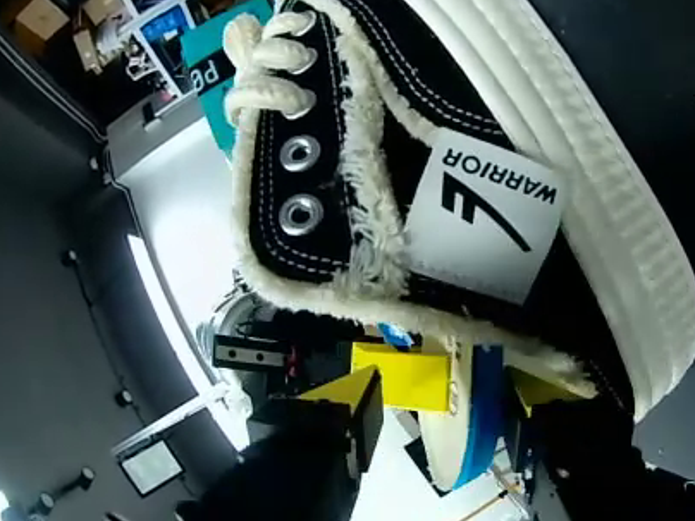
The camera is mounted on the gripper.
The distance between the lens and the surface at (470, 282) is 8.0 centimeters.
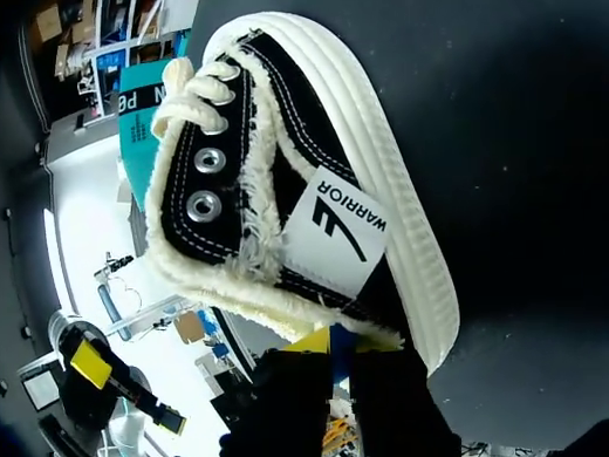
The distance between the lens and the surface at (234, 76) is 9.6 centimeters.
